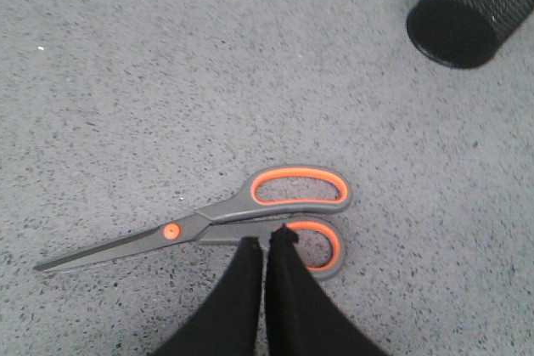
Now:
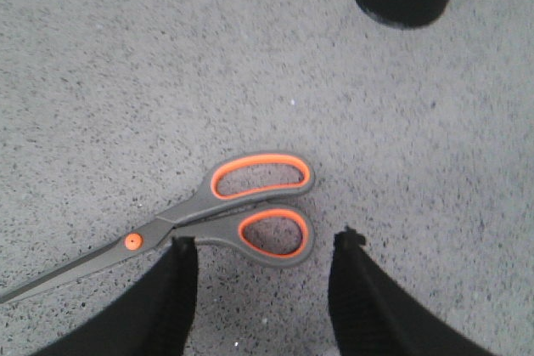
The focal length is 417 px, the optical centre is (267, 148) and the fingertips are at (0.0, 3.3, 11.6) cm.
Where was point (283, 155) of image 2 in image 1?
[323, 172]
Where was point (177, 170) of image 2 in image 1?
[220, 171]
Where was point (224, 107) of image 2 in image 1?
[272, 118]
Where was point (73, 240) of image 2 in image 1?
[115, 221]
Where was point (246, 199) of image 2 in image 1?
[283, 207]
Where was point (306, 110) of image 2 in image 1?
[350, 131]
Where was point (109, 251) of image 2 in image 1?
[148, 237]
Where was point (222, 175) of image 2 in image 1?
[262, 182]
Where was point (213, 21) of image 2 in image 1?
[271, 37]
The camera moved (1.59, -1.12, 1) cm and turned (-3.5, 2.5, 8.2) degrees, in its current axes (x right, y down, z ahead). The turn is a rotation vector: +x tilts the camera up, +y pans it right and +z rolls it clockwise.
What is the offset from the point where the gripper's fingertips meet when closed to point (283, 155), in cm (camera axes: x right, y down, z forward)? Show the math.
In image 1: (323, 172)
Lens distortion: small
Without the rotation = (323, 172) rotated by (3.5, -2.5, -8.2) degrees = (306, 140)
Disparity in x = 306 - 283 = 23 px
Pixels from centre = 306 - 267 = 39 px
Depth = (focal length * move right - pixels from centre * move ahead) / disparity = (417 * 1.59 - 39 * 1) / 23 = (663.03 - 39) / 23 = 624.03 / 23 = 27.1 cm
Right of the camera = (x - centre x) * depth / focal length = (283 - 267) * 27.1 / 417 = 1.0 cm
Down from the camera = (y - centre y) * depth / focal length = (155 - 148) * 27.1 / 417 = 0.5 cm
From the fingertips = (right, down, depth) - fingertips = (1.0, 0.5, 27.1) - (0.0, 3.3, 11.6) = (1.0, -2.8, 15.5) cm
Between the fingers? no
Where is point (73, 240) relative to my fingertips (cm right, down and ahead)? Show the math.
In image 1: (115, 221)
Lens distortion: small
Without the rotation = (115, 221) rotated by (3.5, -2.5, -8.2) degrees = (106, 218)
Disparity in x = 106 - 73 = 33 px
Pixels from centre = 106 - 267 = -161 px
Depth = (focal length * move right - pixels from centre * move ahead) / disparity = (417 * 1.59 - (-161) * 1) / 33 = (663.03 - (-161)) / 33 = 824.03 / 33 = 25.0 cm
Right of the camera ~ -11.5 cm
Down from the camera ~ 5.4 cm
From the fingertips = (right, down, depth) - fingertips = (-11.5, 5.4, 25.0) - (0.0, 3.3, 11.6) = (-11.5, 2.1, 13.4) cm
Between the fingers? no
